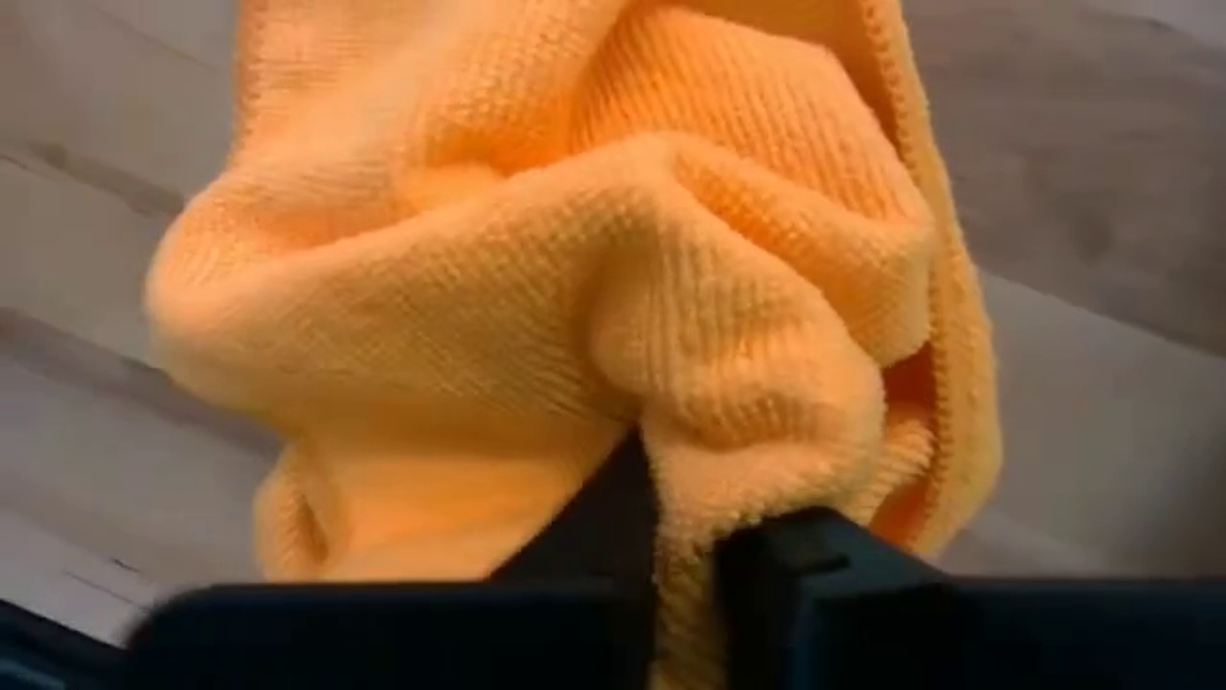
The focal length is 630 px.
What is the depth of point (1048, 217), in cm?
11.1
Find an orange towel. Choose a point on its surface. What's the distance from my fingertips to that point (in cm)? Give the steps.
Where the fingertips would meet: pixel (679, 454), depth ≈ 10.9 cm
Orange towel: pixel (713, 487), depth ≈ 8.1 cm
Ahead = object depth − fingertip depth = 8.1 − 10.9 = -2.8 cm
Right of the fingertips ≈ 0.2 cm
Down from the fingertips ≈ 0.0 cm
Straight-line distance = √(ahead² + right² + down²) = √((-2.8)² + 0.2² + 0.0²) = 2.8 cm
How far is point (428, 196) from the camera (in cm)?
9.5
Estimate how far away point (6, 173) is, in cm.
13.6
